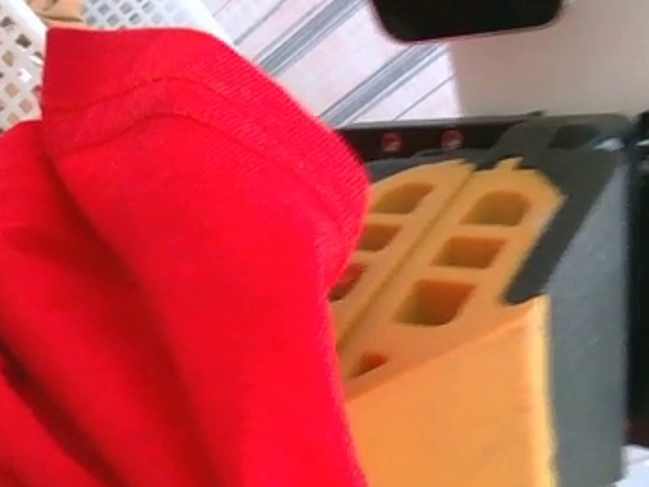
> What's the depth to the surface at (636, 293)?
13.8 centimetres
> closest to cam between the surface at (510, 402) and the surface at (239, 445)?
The surface at (239, 445)
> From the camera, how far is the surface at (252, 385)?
6.3 centimetres
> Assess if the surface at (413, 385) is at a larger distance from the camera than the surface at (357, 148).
No
